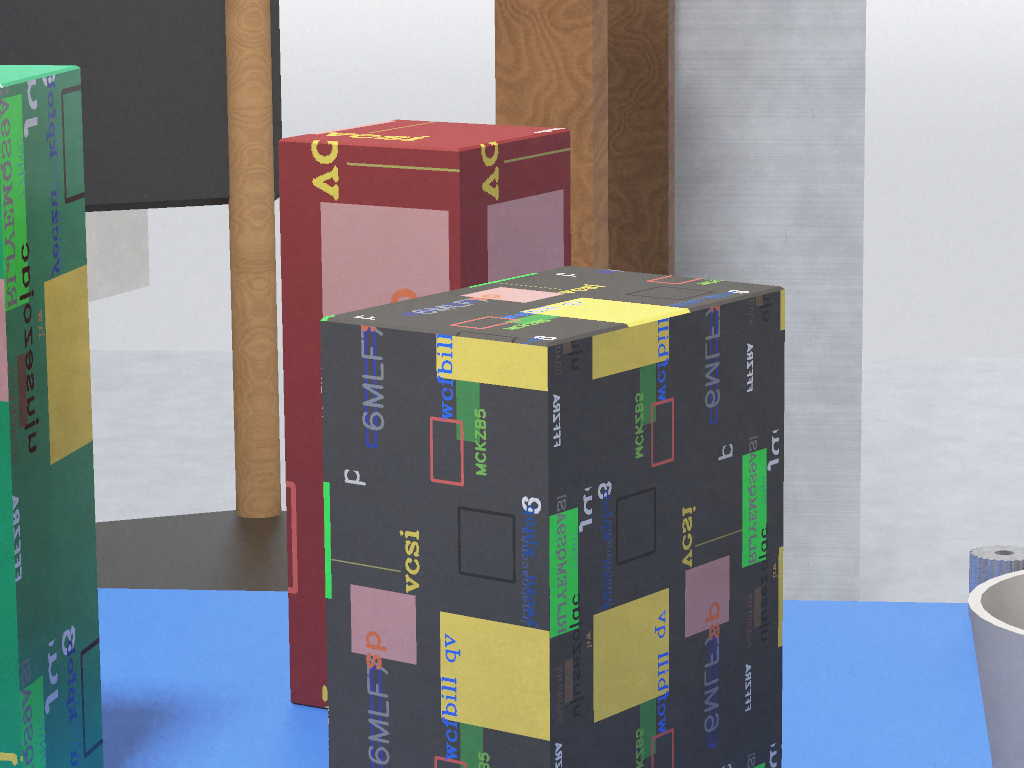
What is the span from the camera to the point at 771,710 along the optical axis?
804 mm

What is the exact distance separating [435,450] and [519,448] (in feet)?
0.080

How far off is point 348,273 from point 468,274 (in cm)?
4.0

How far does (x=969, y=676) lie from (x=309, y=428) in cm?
22.6

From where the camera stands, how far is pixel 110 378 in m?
5.008

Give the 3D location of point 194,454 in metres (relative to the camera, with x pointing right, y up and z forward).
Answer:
(-0.442, -0.098, 4.420)

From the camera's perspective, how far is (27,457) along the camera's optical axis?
0.833 metres

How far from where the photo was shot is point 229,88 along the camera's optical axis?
1915 mm

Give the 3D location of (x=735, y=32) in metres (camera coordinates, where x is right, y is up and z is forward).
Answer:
(0.227, 0.357, 3.226)

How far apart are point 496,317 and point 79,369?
0.560ft

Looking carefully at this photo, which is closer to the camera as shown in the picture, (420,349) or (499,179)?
(420,349)

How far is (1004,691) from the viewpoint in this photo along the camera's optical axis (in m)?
0.750

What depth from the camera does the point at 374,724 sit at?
757 millimetres

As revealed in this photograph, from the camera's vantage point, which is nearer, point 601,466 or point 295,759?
point 601,466

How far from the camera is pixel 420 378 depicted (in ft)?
2.402

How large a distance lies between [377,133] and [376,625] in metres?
0.249

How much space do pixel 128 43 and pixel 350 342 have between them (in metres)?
1.180

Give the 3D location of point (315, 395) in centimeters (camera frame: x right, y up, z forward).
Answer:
(-5.9, -0.3, 95.8)

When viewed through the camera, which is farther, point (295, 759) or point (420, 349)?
point (295, 759)

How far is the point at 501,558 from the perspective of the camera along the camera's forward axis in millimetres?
726

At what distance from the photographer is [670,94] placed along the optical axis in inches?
124.58
